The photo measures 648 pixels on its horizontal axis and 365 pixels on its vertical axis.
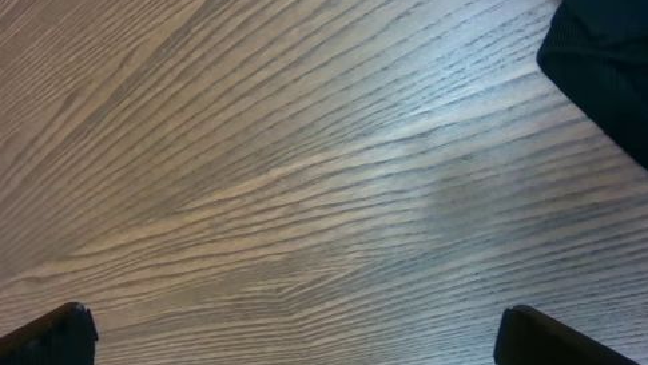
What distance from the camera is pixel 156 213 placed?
31.8cm

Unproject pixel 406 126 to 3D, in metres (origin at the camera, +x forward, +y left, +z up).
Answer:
(0.236, -0.044, 0.030)

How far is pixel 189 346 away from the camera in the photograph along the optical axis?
32.7 centimetres

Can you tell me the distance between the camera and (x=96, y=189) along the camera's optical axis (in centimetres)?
33.9

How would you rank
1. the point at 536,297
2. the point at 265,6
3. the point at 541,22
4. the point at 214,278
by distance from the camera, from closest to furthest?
the point at 541,22, the point at 536,297, the point at 265,6, the point at 214,278

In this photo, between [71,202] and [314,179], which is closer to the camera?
[314,179]

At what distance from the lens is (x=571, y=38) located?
189 mm

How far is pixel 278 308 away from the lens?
11.36 inches

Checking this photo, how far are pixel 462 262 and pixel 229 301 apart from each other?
0.161 m

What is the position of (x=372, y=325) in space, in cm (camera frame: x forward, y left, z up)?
(26.4, -2.8, -8.5)

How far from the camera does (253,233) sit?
287mm

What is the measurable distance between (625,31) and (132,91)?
0.291 meters

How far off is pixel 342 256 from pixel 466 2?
0.504ft

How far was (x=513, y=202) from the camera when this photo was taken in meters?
0.222

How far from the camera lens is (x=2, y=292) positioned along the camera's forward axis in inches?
16.41

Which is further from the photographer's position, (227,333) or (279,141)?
(227,333)

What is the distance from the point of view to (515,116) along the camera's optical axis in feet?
0.706

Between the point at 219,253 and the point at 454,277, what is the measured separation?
155mm

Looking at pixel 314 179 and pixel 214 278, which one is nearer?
pixel 314 179

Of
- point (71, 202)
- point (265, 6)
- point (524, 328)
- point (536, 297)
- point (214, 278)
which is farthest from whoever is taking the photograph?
point (71, 202)

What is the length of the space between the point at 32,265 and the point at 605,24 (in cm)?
46.3

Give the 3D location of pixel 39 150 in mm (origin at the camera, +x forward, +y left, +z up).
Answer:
(360, 248, 28)

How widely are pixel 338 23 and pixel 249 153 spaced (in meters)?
0.097
